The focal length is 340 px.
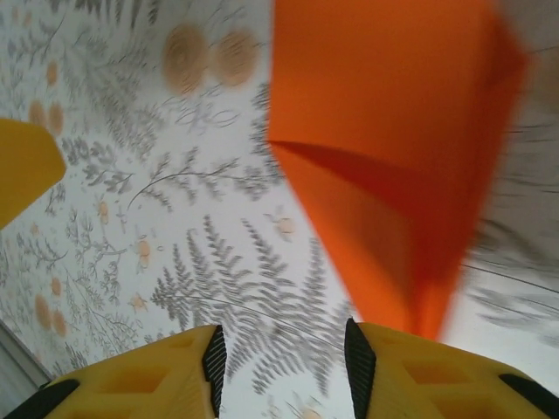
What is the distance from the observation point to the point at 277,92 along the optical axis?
163mm

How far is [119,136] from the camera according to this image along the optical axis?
0.245 metres

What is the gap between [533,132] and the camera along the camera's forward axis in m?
0.109

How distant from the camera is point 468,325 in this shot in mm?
126

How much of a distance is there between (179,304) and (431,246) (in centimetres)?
16.5

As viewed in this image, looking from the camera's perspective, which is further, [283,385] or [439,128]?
[283,385]

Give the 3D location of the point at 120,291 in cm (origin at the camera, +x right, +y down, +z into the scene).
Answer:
(-12.9, 6.6, 26.9)

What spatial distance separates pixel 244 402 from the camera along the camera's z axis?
201mm

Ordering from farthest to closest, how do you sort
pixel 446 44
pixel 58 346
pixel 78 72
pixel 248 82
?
pixel 58 346 > pixel 78 72 > pixel 248 82 > pixel 446 44

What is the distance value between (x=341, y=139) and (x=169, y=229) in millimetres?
132

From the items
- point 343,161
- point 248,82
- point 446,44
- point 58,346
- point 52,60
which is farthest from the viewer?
point 58,346

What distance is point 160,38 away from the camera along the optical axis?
20.8 centimetres

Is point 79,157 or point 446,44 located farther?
point 79,157

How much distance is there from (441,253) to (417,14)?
89 mm

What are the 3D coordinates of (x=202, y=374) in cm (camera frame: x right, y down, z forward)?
(-1.6, 3.4, 7.0)

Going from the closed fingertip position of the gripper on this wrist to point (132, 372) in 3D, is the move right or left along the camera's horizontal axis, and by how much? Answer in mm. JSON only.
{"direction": "left", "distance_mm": 32}

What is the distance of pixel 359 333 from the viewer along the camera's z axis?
0.266ft

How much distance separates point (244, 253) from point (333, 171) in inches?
2.73

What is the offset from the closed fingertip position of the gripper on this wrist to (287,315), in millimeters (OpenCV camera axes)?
(2, 19, 81)

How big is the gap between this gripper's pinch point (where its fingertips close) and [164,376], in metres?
0.035

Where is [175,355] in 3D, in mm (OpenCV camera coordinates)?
(-23, 31, 72)

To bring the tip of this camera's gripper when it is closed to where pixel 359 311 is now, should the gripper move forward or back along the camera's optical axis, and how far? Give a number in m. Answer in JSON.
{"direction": "forward", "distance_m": 0.055}

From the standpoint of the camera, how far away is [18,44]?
12.97 inches

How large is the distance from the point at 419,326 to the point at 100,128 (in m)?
0.254

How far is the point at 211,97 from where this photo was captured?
0.189 metres

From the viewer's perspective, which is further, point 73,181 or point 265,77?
point 73,181

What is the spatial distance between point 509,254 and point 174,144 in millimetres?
183
